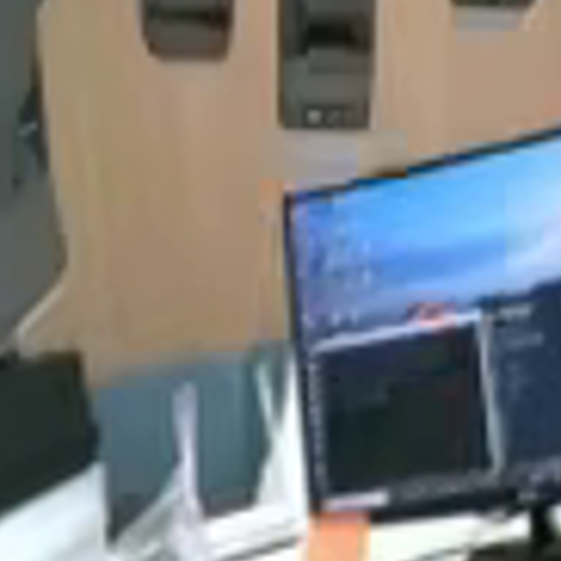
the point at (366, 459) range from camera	104.4 centimetres.
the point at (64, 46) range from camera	296.8 centimetres.
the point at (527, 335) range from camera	98.0 centimetres.
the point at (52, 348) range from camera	303.3 centimetres.
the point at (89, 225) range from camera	297.7 centimetres.
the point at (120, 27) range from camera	291.7 centimetres.
